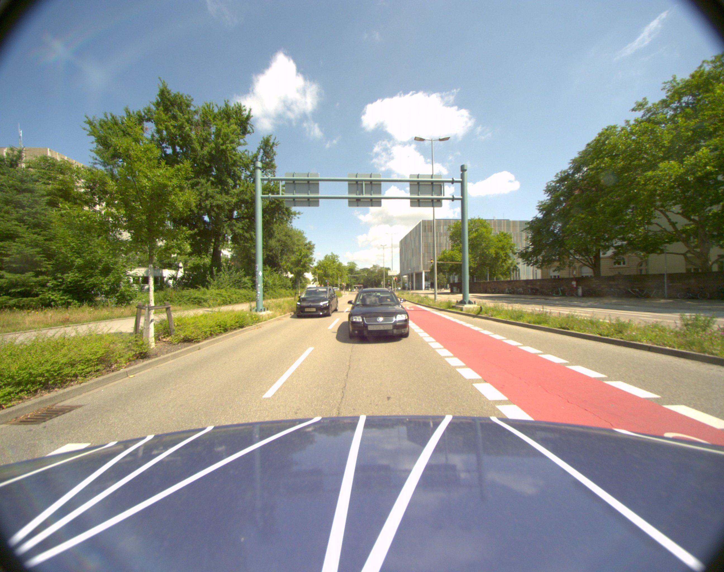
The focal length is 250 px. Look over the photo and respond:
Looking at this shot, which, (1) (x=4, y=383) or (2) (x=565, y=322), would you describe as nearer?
(1) (x=4, y=383)

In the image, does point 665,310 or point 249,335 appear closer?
point 249,335

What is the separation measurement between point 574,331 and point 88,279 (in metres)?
20.9

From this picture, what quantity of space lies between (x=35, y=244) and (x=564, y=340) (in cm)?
2161

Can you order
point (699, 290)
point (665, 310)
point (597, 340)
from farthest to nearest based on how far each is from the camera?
point (699, 290) > point (665, 310) > point (597, 340)

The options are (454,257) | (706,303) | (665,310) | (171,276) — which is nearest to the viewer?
(665,310)

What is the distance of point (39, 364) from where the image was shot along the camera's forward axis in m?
3.77

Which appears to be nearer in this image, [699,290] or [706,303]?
[706,303]

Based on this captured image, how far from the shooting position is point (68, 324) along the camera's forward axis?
968 cm

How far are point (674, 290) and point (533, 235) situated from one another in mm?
12122

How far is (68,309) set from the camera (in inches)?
482

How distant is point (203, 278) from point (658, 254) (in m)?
41.7

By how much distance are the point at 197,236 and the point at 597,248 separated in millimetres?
35091

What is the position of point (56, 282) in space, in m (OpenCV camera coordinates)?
(-15.10, -0.31, 12.52)

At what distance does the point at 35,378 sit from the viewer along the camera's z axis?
3.71 meters

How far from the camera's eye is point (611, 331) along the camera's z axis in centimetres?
614

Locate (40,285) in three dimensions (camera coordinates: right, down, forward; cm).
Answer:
(-1525, -17, 1203)

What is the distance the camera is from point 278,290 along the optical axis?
31045 millimetres

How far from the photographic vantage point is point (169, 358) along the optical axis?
6044 millimetres

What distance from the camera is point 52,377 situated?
3.81 meters

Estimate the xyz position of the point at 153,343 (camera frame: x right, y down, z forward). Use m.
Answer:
(-5.55, 1.43, 6.71)

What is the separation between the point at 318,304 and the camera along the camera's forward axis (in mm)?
12901

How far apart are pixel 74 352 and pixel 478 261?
201 feet
